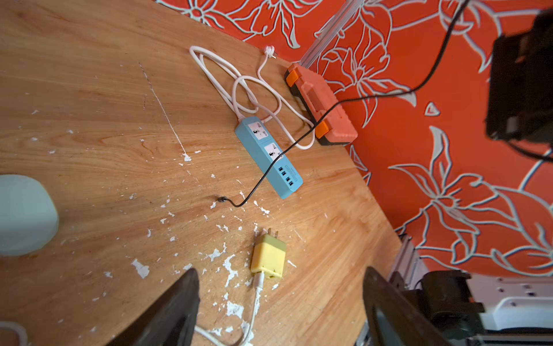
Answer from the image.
Query: do i go right to grab the blue power strip? Yes or no?
Result: No
Query: Tell me whether the jaws would still fall short of the blue power strip once pushed 0.1 metres along their axis. Yes or no?
Result: Yes
Query: Project the fingertip-to-yellow charger vector onto the approach axis: how long is it in m?
Result: Approx. 0.117 metres
Query: Sideways distance, fingertips to the yellow charger in m?
Result: Left by 0.015 metres
